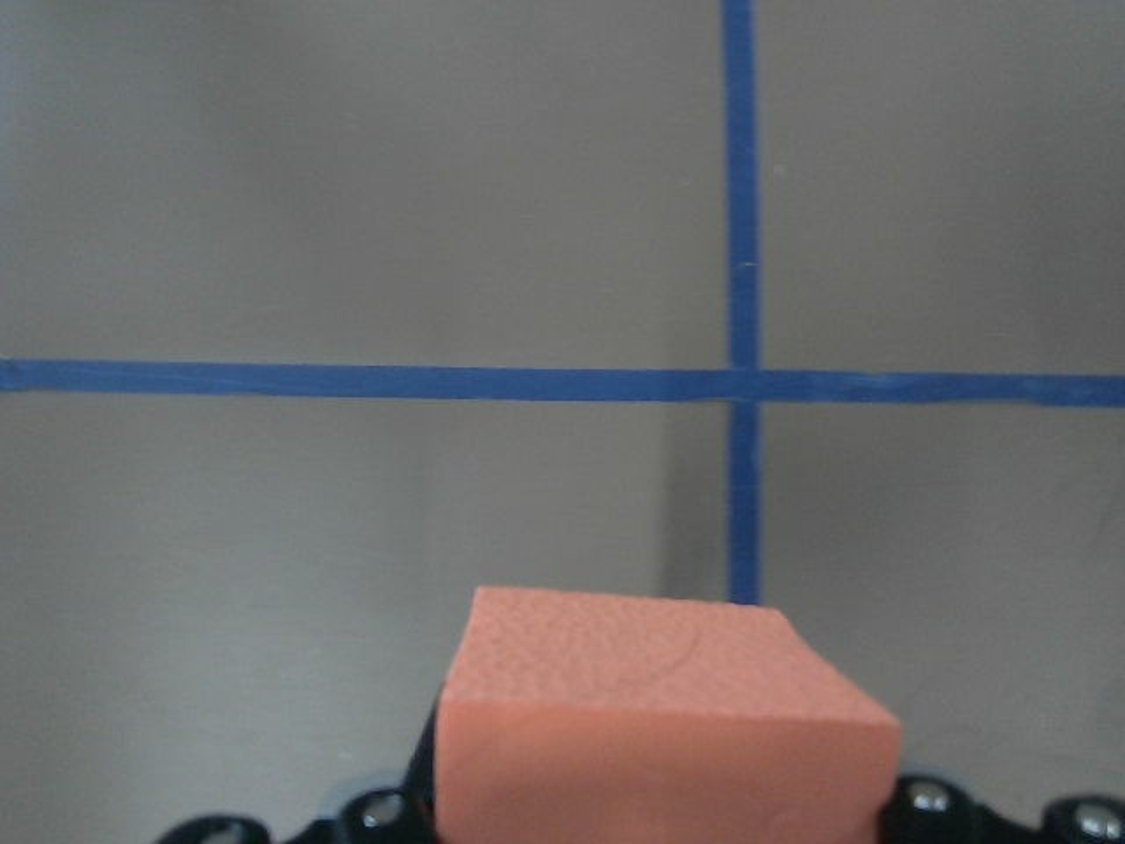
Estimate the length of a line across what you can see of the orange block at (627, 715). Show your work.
Actual size ~ 6.0 cm
Edge pixels: (438, 715), (890, 715)
Size in pixels = 890 - 438 = 452 px
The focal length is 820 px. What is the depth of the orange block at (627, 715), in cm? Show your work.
Depth = focal length * actual size / size in pixels = 820 * 6.0 / 452 = 10.9 cm
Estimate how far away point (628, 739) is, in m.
0.104
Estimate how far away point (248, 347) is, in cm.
25.4
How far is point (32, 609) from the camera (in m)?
0.253
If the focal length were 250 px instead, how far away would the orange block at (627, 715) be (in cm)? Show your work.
Depth = focal length * actual size / size in pixels = 250 * 6.0 / 452 = 3.3 cm
